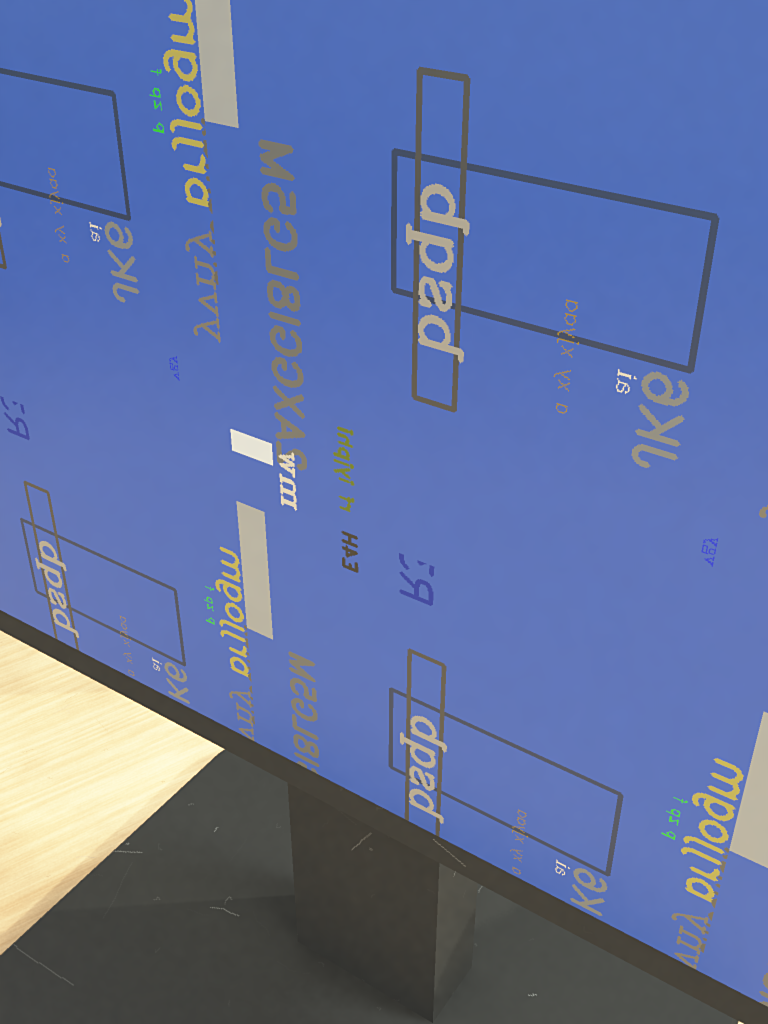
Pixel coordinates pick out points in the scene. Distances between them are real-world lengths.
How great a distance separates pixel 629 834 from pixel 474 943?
155 millimetres

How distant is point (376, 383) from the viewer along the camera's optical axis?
250mm

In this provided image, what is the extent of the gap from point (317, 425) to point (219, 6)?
89 millimetres

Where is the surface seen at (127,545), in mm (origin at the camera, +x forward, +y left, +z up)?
(333, 73, -9)

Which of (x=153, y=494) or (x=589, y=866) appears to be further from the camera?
(x=153, y=494)

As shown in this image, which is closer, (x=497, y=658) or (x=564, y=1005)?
(x=497, y=658)

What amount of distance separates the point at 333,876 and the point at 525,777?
115 mm

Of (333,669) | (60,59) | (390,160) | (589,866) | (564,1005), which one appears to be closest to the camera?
(390,160)

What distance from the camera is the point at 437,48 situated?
20.5 cm

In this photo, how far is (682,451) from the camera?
0.708 feet

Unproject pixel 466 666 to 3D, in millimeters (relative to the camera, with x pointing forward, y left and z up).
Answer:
(276, -19, -36)

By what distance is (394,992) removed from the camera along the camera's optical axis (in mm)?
386

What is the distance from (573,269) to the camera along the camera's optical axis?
211mm

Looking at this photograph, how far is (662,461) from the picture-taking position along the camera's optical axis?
0.219 metres

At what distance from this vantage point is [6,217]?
0.294 metres

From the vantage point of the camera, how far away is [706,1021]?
38.2cm

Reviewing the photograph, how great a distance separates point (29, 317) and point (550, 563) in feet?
0.509

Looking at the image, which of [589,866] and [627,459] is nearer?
[627,459]

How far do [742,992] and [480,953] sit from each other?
142 millimetres

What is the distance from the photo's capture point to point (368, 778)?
1.050ft

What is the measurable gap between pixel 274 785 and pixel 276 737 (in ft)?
0.452

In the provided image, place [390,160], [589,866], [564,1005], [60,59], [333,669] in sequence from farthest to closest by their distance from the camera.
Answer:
[564,1005] → [333,669] → [589,866] → [60,59] → [390,160]

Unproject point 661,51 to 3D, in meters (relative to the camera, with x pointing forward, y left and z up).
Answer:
(0.184, -0.043, 0.072)
